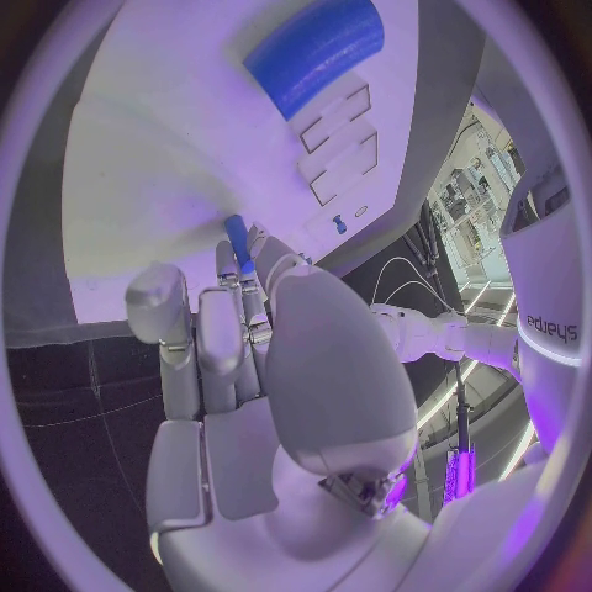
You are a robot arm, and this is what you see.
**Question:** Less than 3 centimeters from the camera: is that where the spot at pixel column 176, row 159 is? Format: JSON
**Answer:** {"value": false}

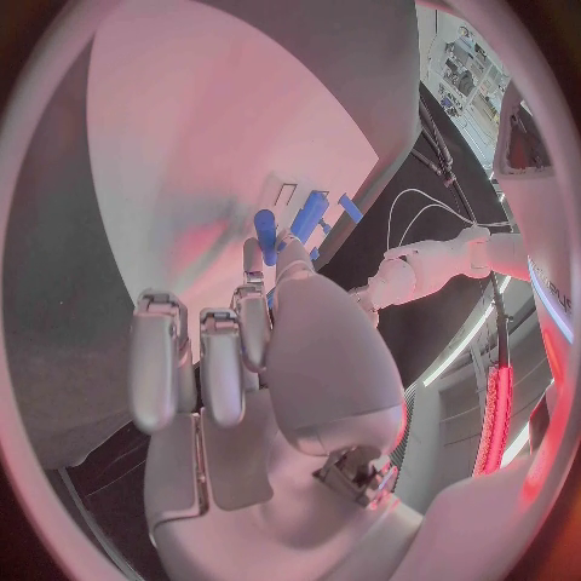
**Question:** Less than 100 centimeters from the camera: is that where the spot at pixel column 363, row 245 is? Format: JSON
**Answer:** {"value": true}

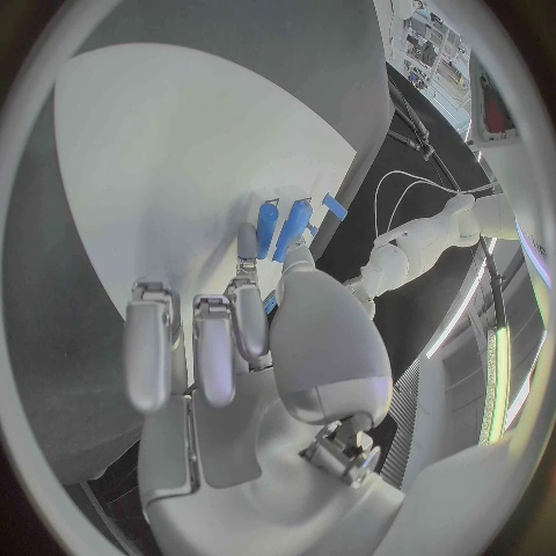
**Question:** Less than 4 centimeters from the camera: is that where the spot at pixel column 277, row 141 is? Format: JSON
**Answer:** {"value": false}

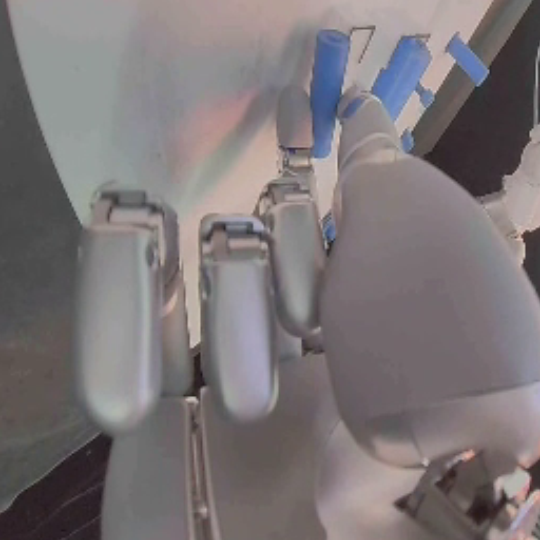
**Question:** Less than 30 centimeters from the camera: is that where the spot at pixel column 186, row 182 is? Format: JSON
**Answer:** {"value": true}

